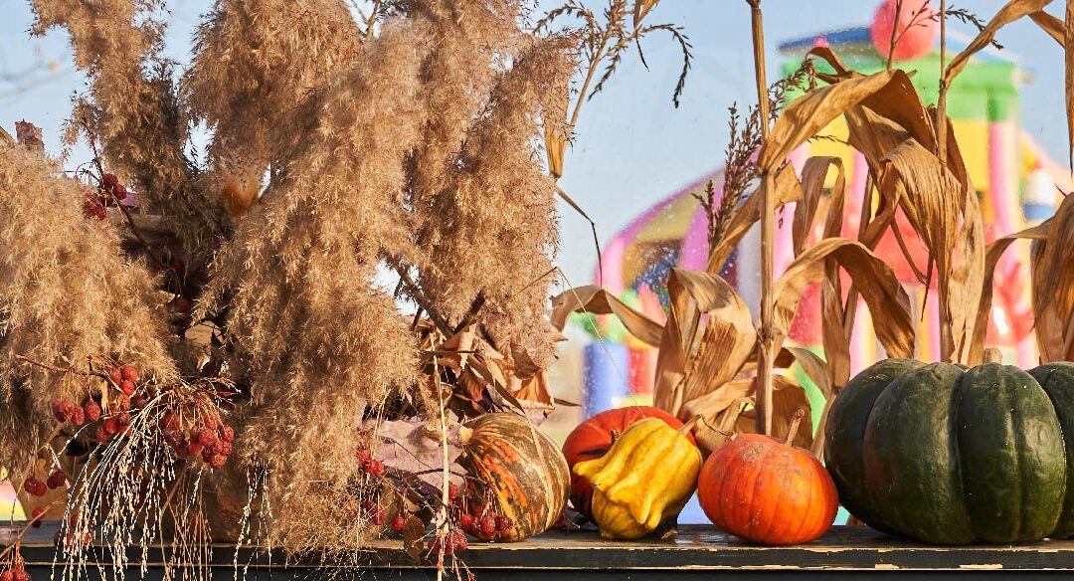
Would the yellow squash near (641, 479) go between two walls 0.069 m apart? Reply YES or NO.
NO
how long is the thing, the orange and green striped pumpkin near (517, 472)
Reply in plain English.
The object referred to as the orange and green striped pumpkin near (517, 472) is roughly 0.15 m long.
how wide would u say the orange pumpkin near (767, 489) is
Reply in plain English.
For the orange pumpkin near (767, 489), the width is 0.16 m.
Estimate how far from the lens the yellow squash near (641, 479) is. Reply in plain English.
The yellow squash near (641, 479) has a depth from the camera of 1.86 m.
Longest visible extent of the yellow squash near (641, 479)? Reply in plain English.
Measured along its longest side, the yellow squash near (641, 479) is about 0.16 m.
